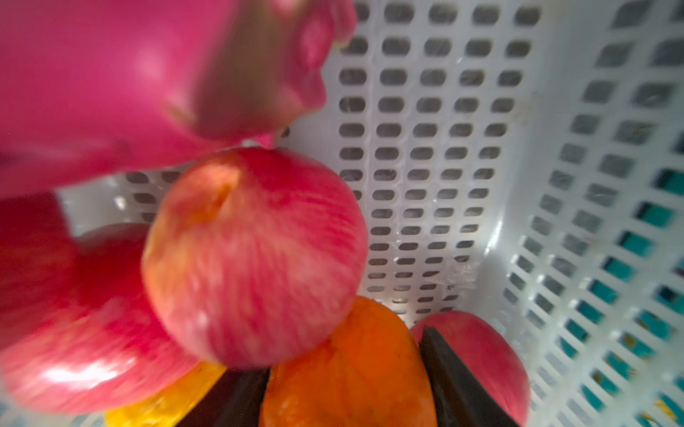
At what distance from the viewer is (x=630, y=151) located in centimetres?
8.0

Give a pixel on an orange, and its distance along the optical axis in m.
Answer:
(351, 369), 0.074 m

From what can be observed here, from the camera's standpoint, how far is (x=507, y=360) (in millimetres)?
110

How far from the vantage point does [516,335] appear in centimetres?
13.0

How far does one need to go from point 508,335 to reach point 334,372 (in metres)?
0.115

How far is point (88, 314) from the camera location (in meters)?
0.065

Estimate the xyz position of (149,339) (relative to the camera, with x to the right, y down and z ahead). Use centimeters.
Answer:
(-6.0, 3.8, 7.3)

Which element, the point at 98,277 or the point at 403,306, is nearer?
the point at 98,277

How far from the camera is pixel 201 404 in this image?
5.9cm

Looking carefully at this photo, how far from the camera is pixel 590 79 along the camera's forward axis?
87 mm

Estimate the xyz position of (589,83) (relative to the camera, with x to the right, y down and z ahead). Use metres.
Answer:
(0.089, -0.042, 0.087)

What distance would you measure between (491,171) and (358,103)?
0.229 feet

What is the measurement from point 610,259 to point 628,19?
0.252 ft

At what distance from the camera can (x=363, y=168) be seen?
0.109 metres

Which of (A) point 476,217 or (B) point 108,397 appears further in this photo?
(A) point 476,217

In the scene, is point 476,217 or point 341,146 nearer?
point 341,146

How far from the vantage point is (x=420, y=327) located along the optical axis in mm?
122

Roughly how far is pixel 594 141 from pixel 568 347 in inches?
3.31
